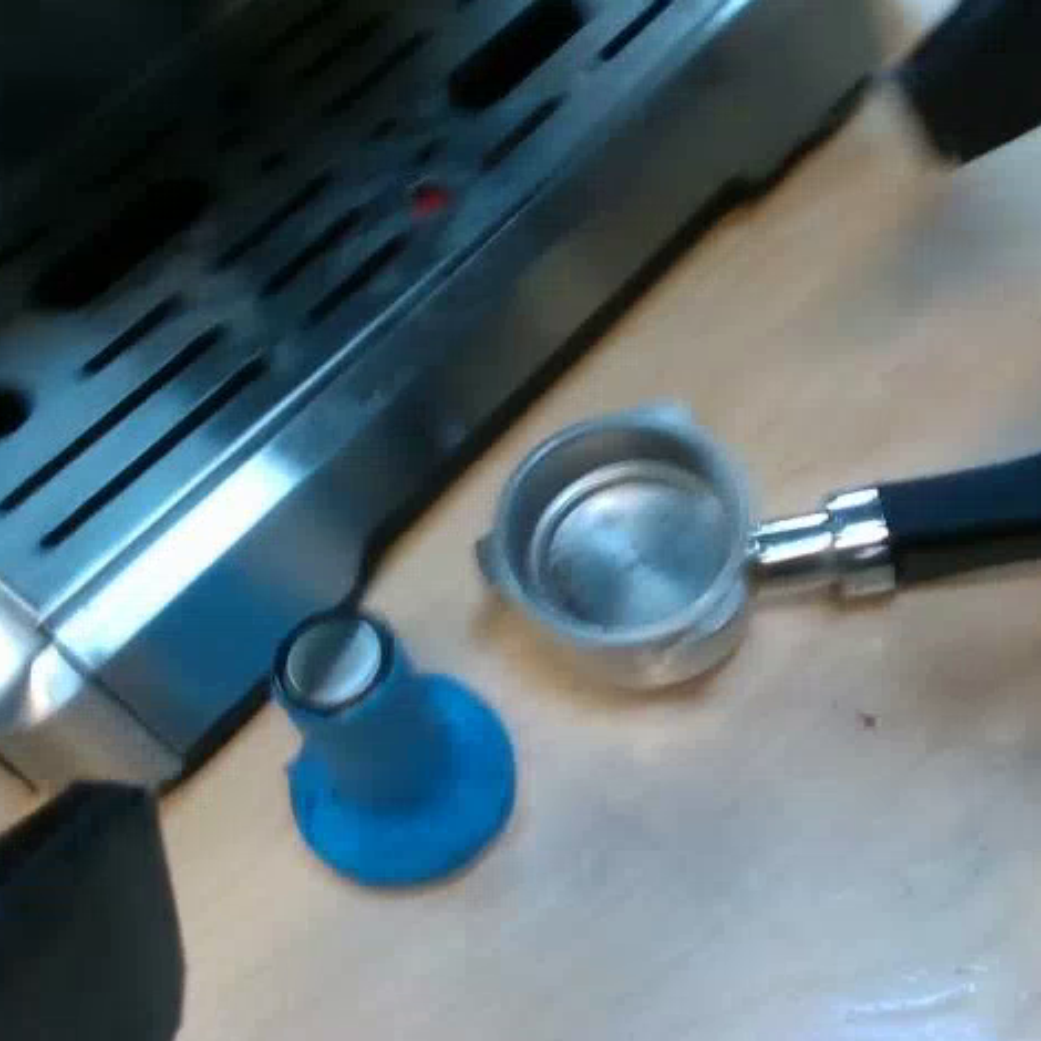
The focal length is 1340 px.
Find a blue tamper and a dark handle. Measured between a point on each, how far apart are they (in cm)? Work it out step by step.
Blue tamper: pixel (397, 765), depth ~ 27.4 cm
Dark handle: pixel (1028, 499), depth ~ 31.2 cm
Difference in the image plane ~ 15.1 cm
Depth difference = 31.2 - 27.4 = 3.8 cm
Total distance = sqrt(difference in the image plane**2 + depth difference**2) = sqrt(15.1**2 + 3.8**2) = 15.6 cm
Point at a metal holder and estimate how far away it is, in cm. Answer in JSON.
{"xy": [632, 541], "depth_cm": 32.2}
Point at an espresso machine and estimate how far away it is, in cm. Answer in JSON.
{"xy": [297, 289], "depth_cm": 32.4}
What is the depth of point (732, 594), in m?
0.292
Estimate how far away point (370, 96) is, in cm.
35.8
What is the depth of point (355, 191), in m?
0.341
